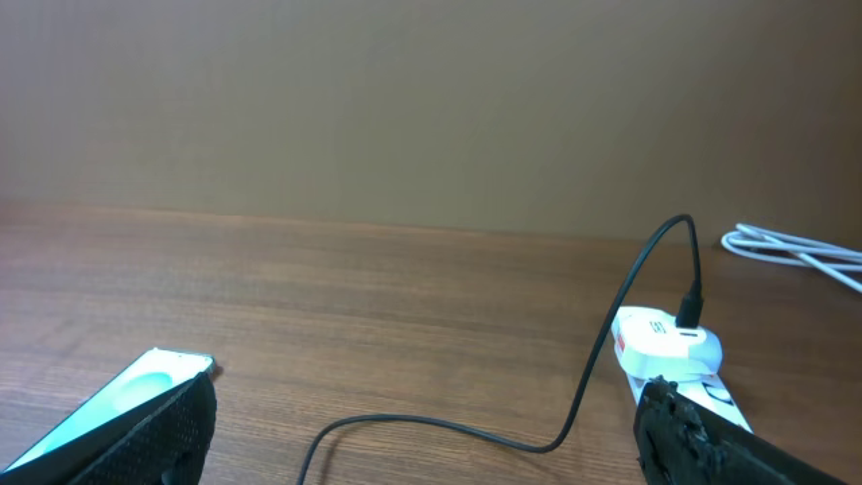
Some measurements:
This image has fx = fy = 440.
Before grasping the phone at column 163, row 368, does the gripper need to go left? (Y/N)
Y
What's the remaining forward stroke to the phone at column 163, row 368? Tell me briefly.
21.1cm along the approach axis.
